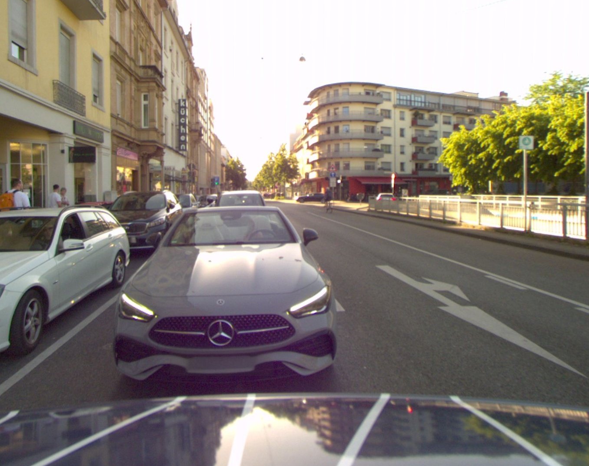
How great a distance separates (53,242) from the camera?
185 inches

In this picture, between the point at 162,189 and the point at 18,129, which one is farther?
the point at 162,189

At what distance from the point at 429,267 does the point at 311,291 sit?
615 cm

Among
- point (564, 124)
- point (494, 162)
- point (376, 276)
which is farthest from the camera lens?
point (494, 162)

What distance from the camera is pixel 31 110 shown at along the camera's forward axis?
1101 centimetres

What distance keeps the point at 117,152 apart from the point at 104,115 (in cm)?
208

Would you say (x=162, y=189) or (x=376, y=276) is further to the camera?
(x=162, y=189)

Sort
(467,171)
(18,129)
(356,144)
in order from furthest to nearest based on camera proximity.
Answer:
(356,144), (467,171), (18,129)

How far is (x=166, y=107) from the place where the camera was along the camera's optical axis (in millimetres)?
29983

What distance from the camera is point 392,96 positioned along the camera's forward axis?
64.2 m

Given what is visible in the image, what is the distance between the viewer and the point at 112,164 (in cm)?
1806

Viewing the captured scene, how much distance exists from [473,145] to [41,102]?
30.7 meters

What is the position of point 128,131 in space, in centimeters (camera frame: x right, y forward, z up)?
(-922, 2040, 555)

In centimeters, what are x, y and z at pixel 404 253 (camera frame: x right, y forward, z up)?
(280, 1088, -50)

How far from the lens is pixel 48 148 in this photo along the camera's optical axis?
13.1m

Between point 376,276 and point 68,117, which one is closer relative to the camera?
point 376,276

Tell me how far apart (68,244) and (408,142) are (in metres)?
66.3

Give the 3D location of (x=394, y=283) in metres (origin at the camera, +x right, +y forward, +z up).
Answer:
(1.72, 7.43, -0.86)

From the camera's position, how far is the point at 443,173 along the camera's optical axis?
2808 inches

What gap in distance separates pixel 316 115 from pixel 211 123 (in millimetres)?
18875

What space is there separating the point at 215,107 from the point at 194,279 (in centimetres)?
7870

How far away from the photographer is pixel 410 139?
66922 mm

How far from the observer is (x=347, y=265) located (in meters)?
9.04
